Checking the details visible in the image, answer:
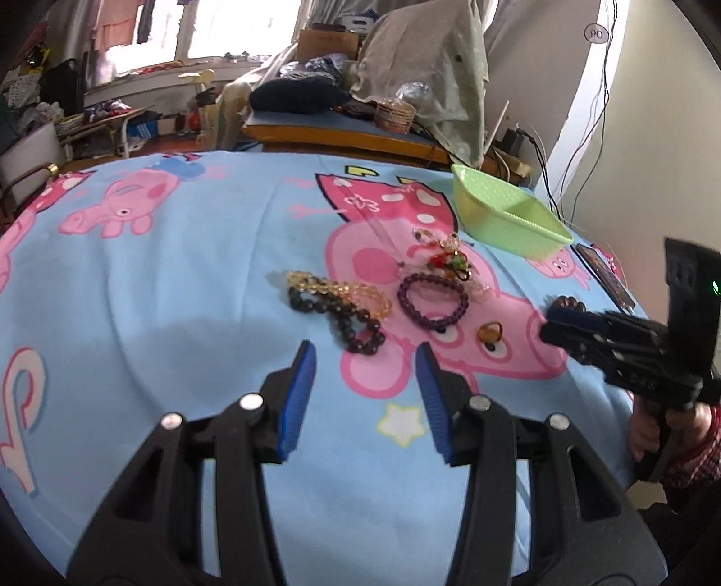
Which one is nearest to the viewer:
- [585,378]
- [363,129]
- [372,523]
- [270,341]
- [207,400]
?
[372,523]

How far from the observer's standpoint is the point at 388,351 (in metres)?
0.176

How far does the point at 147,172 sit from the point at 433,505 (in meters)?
0.466

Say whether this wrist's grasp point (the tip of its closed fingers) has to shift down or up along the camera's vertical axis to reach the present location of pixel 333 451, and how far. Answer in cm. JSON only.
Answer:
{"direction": "down", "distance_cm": 4.9}

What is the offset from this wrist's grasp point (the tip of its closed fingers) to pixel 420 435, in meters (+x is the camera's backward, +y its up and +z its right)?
(-0.007, -0.050, 0.032)

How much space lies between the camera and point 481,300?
0.236 m

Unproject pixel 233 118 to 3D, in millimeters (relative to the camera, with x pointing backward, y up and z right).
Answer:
(-890, 678, -535)

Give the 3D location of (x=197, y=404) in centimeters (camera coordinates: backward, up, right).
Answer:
(-11.8, -6.3, -8.9)

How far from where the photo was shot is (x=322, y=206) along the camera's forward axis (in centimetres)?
29.3

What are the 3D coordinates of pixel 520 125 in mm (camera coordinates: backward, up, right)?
(-559, 422, 410)

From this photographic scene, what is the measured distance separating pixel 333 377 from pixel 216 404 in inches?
2.72

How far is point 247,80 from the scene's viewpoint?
1.079 meters

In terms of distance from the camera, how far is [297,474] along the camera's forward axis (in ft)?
0.355

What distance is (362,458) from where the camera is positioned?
0.401ft

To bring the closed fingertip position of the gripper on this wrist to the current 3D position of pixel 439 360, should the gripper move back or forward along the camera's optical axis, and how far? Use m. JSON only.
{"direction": "forward", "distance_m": 0.049}

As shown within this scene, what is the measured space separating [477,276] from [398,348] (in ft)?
0.435

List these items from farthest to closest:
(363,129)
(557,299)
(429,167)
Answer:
(429,167)
(363,129)
(557,299)

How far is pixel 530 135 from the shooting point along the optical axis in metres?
0.545

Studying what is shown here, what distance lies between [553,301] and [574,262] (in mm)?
179

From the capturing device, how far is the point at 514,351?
0.653 feet

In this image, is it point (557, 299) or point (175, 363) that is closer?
point (175, 363)

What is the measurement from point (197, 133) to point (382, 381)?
5.970 feet

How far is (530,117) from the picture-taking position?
0.557 meters

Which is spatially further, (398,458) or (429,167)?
(429,167)

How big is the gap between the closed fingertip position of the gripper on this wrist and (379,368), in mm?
39

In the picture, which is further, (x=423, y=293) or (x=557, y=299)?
(x=557, y=299)

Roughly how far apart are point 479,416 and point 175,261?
0.737 ft
